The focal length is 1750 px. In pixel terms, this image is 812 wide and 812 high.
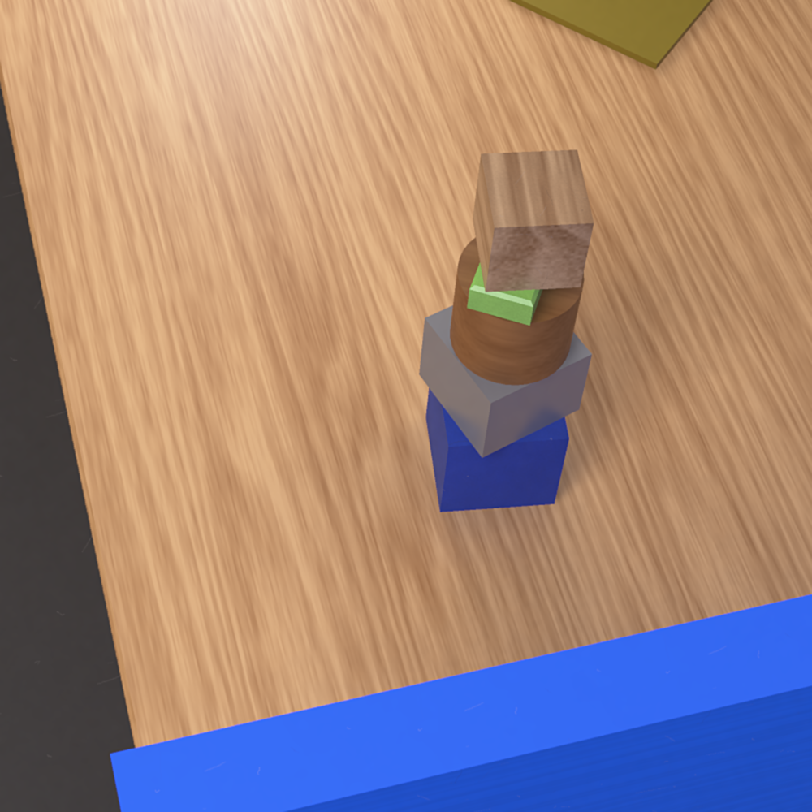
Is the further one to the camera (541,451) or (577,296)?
(541,451)

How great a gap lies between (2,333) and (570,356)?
0.990 meters

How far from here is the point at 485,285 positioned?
0.669 meters

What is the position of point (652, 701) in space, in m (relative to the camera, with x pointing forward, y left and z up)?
(0.358, -0.050, -0.060)

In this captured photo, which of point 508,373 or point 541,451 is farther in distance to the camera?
point 541,451

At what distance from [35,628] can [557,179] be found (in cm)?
90.0

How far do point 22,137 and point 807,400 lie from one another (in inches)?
16.41

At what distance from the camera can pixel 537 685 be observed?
35.8cm

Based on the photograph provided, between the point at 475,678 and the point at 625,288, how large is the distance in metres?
0.528

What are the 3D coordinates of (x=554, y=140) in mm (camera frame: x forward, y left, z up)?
(922, -78, 139)

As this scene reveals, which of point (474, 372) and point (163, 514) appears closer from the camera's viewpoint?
point (474, 372)

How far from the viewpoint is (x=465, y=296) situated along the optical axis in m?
0.688

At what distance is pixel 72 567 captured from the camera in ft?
4.825

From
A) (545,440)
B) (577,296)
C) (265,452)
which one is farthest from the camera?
(265,452)

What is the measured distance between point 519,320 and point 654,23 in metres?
0.358

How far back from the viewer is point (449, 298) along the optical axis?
0.856 metres

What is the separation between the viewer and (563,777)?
36.5 centimetres

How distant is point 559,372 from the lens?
0.721 m

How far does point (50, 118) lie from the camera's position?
91.2 centimetres

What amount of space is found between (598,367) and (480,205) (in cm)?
18.8

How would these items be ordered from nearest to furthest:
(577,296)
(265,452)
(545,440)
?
(577,296) < (545,440) < (265,452)

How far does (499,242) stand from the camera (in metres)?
0.646

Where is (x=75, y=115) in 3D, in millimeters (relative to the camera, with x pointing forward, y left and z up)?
(914, 172, 151)
